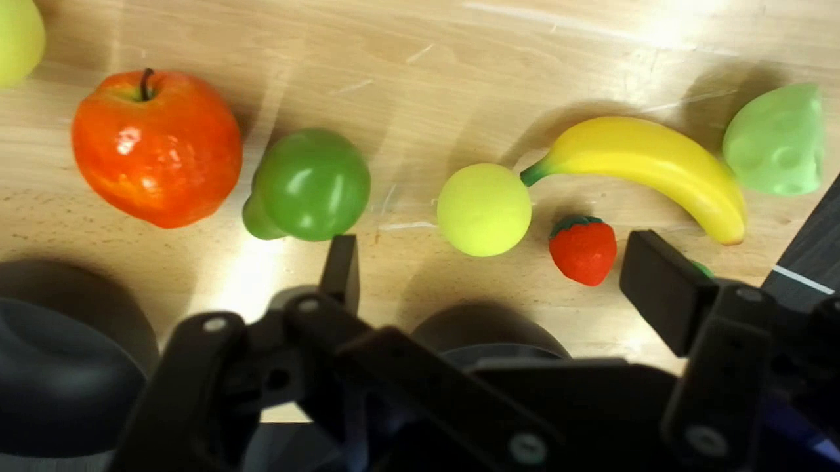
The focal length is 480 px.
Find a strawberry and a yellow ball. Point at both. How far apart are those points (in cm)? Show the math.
Strawberry: pixel (581, 241), depth ~ 32.4 cm
Yellow ball: pixel (482, 200), depth ~ 28.5 cm
Offset across the image ~ 7.6 cm
Depth offset = 32.4 - 28.5 = 3.9 cm
Straight-line distance = sqrt(offset across the image**2 + depth offset**2) = sqrt(7.6**2 + 3.9**2) = 8.5 cm
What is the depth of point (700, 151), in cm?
29.7
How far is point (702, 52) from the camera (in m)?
0.290
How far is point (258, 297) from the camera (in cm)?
37.3
